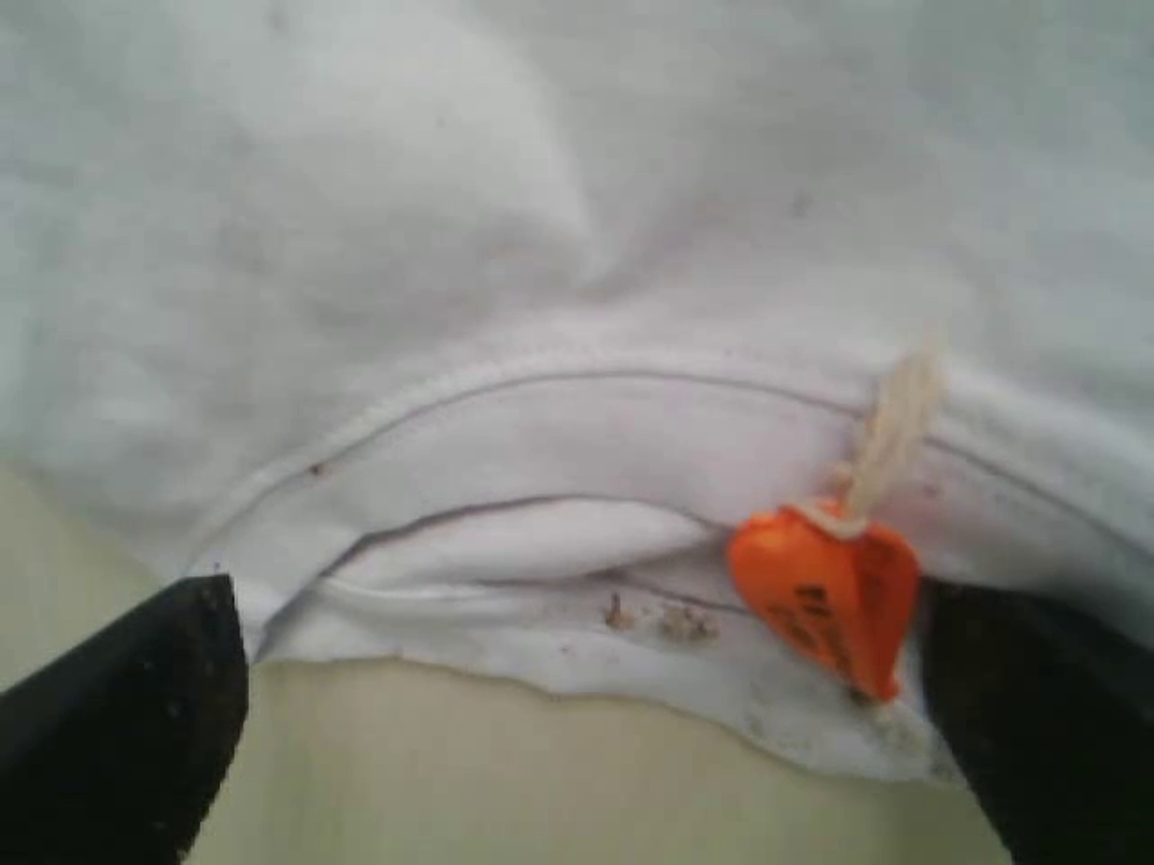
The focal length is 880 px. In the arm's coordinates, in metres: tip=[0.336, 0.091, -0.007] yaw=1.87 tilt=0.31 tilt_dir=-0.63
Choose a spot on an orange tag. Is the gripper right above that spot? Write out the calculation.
Orange tag: at (828, 593)
Spot straight below the gripper: (605, 569)
Error right in the picture ≈ 0.029 m
Error up in the picture ≈ 0.014 m (measured parallel to the ground, though from here the point appears below the landing spot)
Picture right, in the arm's axes = (cos(yaw), sin(yaw)) = (cos(1.87), sin(1.87)) = (-0.295, 0.956)
Picture up, in the arm's axes = (-sin(yaw), cos(yaw)) = (-0.956, -0.295)
Move = error right × picture right + error up × picture up = 0.029 × (-0.295, 0.956) + 0.014 × (-0.956, -0.295) = (-0.022, 0.024) m
Target = tip + move = (0.336, 0.091) + (-0.022, 0.024) = (0.314, 0.115) m
Length of the move = √((-0.022)² + 0.024²) = 0.033 m
Lined up (within 0.02 m)? 0.033 ≥ 0.02, so no
